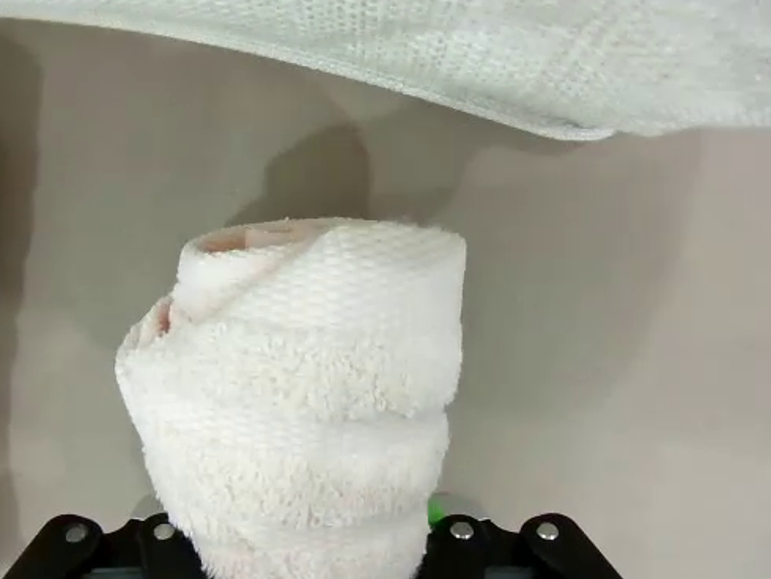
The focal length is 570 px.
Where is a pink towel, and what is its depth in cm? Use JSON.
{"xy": [296, 378], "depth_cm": 9.1}
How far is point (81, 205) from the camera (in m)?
0.16
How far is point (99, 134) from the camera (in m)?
0.15
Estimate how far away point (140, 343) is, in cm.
10.6
